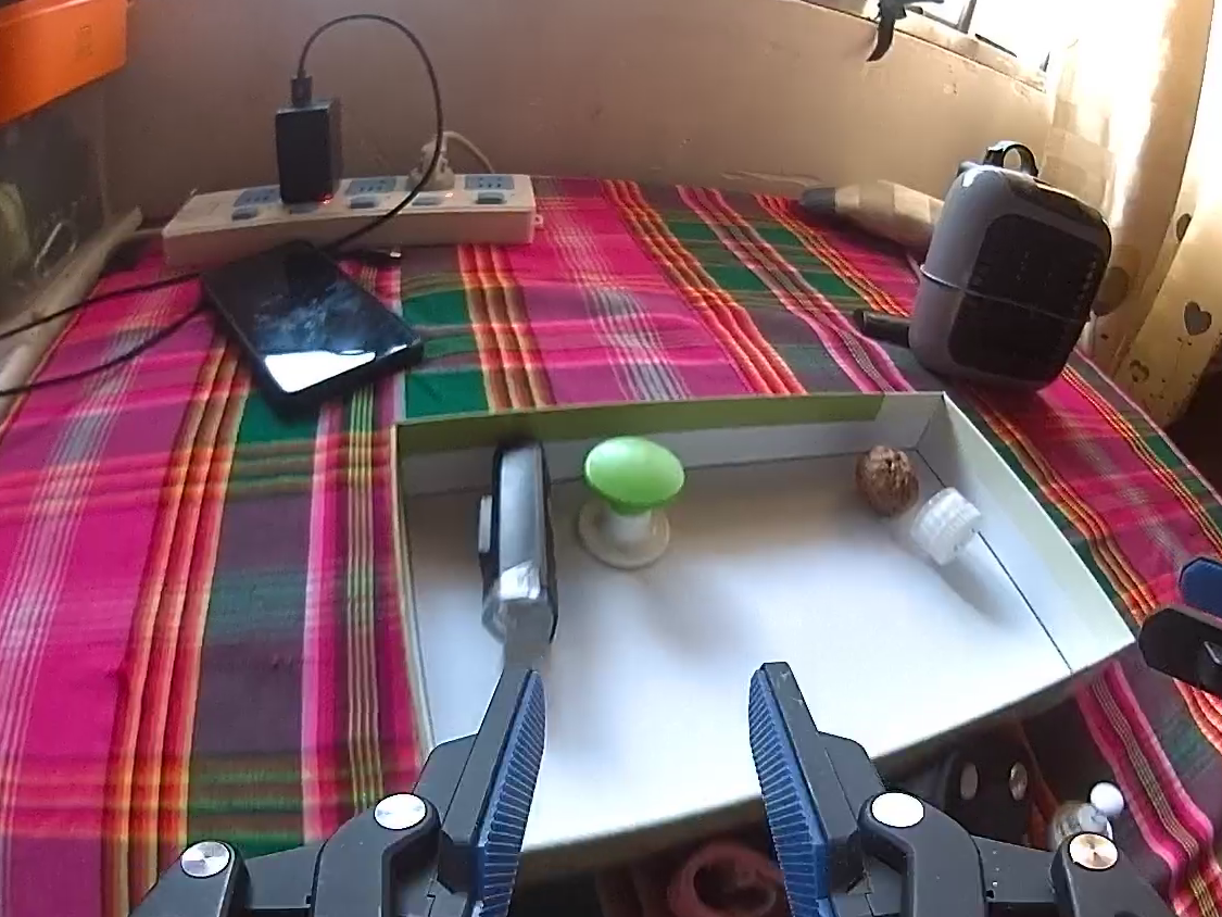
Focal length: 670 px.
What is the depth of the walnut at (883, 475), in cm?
27.4
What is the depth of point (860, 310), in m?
0.407
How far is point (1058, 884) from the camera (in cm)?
6.1
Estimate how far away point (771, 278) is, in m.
0.429
